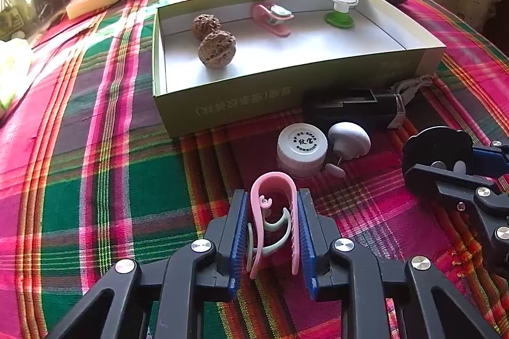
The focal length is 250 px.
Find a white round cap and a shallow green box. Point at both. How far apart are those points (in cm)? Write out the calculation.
White round cap: at (302, 143), depth ≈ 13.2 cm
Shallow green box: at (229, 104), depth ≈ 14.7 cm
Gap in the image plane ≈ 4.6 cm
Depth gap = 14.7 - 13.2 = 1.5 cm
Total distance = √(gap in the image plane² + depth gap²) = √(4.6² + 1.5²) = 4.8 cm
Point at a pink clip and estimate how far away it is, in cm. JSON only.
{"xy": [275, 215], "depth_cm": 11.8}
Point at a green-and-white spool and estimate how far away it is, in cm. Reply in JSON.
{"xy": [340, 11], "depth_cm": 24.1}
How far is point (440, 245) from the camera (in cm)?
10.9
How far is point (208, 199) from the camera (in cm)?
12.9
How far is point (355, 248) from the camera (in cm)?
7.4
